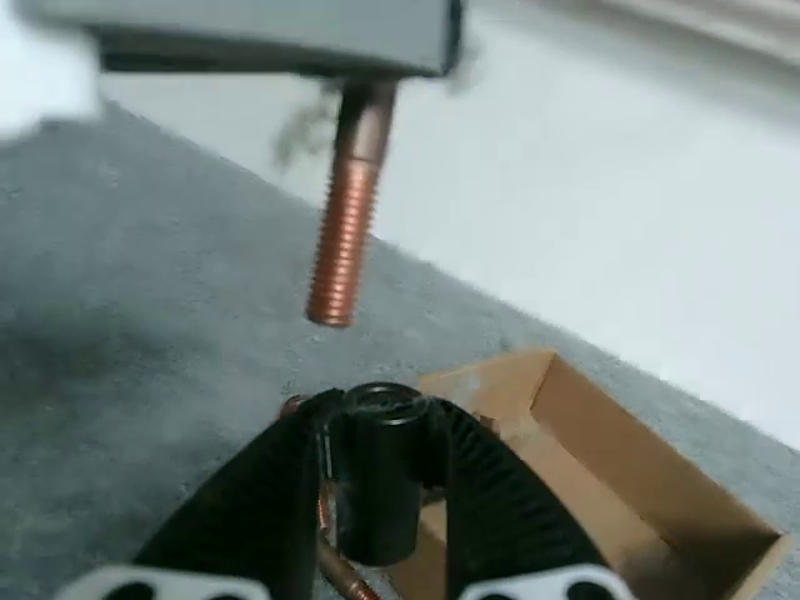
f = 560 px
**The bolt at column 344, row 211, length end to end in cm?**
4.6 cm

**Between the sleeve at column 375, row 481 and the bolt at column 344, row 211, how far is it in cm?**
5.4 cm

